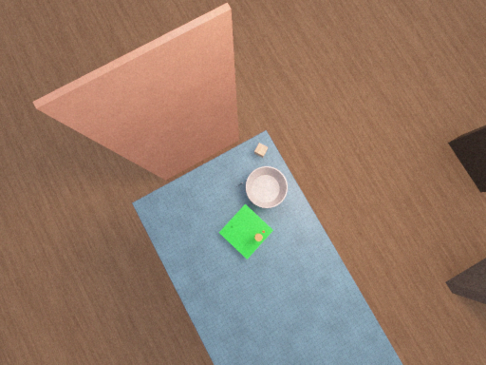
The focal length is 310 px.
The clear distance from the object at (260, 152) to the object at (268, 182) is 4.1 centimetres.
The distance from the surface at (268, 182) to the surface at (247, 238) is 19.6 centimetres.
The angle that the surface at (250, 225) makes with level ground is 0 deg.
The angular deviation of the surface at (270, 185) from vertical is 90 deg.
